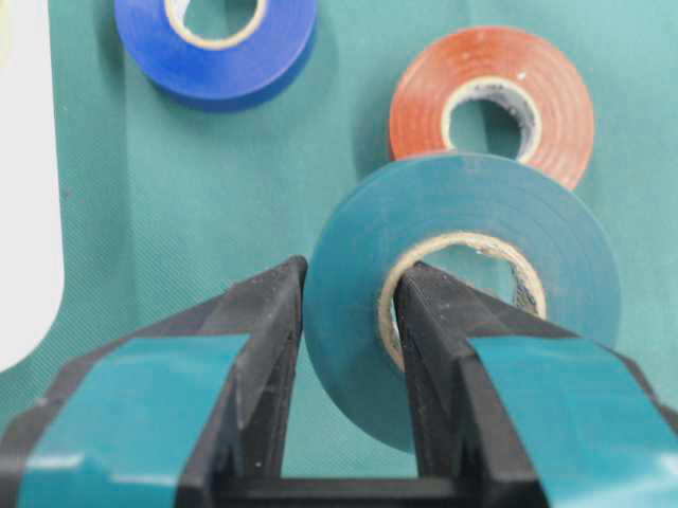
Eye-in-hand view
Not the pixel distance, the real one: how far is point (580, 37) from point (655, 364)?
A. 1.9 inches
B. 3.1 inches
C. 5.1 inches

C

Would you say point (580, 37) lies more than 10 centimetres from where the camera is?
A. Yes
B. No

A

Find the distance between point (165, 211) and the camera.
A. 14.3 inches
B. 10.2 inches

B

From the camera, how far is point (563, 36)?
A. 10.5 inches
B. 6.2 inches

A

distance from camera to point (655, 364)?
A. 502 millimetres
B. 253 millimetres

B

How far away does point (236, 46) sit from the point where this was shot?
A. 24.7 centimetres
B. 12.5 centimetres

A

